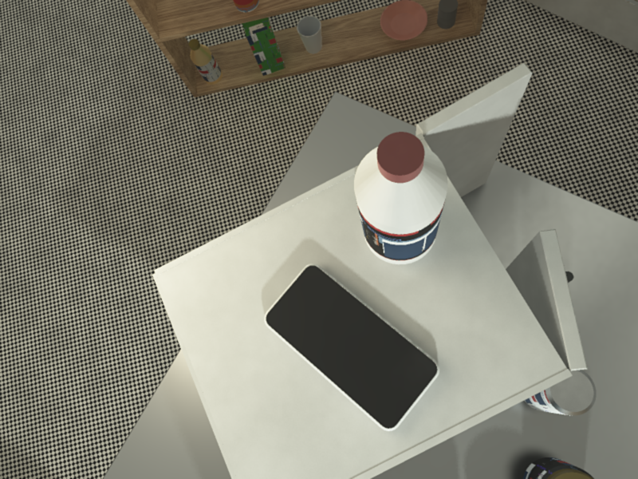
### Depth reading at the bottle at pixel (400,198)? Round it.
36 centimeters

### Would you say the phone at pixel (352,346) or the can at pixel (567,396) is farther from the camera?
the can

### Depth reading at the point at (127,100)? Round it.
171 centimeters

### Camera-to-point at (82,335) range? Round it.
152 centimeters

